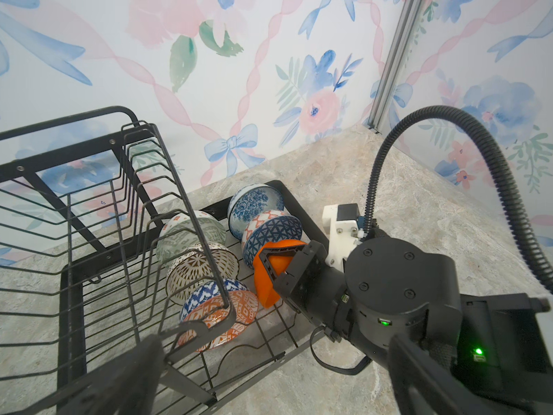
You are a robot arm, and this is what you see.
Point to a blue-and-white floral bowl. If it isn't there, say "absent".
Answer:
254,205
